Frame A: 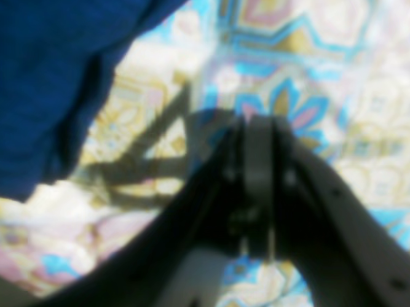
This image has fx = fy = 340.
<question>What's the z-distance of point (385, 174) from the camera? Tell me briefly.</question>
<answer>I'd estimate 0.207 meters.</answer>
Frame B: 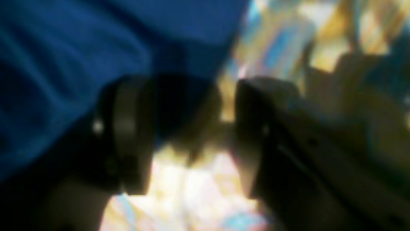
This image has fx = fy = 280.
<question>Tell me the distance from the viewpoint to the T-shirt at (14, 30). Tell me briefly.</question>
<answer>The depth is 0.139 meters.</answer>
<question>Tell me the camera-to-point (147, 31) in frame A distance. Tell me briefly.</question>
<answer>0.152 meters, roughly.</answer>
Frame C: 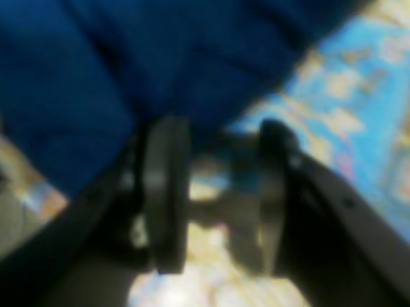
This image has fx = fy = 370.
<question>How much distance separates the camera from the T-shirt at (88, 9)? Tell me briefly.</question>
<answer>Depth: 0.168 meters.</answer>
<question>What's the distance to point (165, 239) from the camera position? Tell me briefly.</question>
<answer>About 0.096 meters.</answer>
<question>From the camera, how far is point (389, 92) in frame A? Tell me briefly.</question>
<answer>Its depth is about 0.182 meters.</answer>
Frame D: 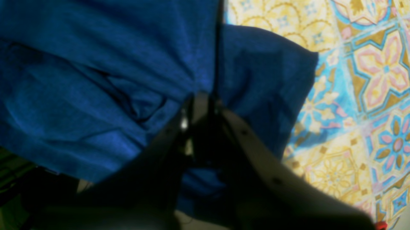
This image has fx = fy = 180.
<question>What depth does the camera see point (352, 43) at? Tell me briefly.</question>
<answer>Close to 0.174 meters.</answer>
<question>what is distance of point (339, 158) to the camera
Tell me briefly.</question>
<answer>0.198 meters, roughly.</answer>
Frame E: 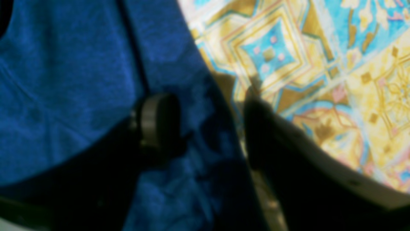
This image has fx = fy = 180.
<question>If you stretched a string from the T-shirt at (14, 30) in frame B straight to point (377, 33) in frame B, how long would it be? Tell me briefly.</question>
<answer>Roughly 0.171 meters in a straight line.</answer>
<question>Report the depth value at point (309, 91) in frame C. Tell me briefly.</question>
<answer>Around 0.171 meters.</answer>
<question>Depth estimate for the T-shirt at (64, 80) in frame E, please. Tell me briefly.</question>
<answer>It's about 0.095 meters away.</answer>
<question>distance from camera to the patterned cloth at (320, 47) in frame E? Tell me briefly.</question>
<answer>That's 0.108 meters.</answer>
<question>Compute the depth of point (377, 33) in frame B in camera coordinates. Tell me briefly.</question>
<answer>0.121 meters, roughly.</answer>
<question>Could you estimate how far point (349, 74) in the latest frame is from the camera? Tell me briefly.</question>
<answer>About 0.116 meters from the camera.</answer>
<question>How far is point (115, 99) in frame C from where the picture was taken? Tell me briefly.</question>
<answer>0.172 meters or so.</answer>
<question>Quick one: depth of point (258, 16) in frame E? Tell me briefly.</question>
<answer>About 0.099 meters from the camera.</answer>
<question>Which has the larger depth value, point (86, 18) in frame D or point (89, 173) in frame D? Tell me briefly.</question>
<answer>It's point (89, 173) in frame D.</answer>
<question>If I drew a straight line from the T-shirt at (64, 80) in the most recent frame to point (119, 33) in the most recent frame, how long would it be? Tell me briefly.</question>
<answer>Best guess: 0.039 meters.</answer>
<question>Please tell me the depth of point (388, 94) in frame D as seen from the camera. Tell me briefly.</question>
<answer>I'd say 0.186 meters.</answer>
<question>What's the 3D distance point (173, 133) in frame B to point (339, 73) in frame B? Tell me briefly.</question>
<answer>Best guess: 0.082 meters.</answer>
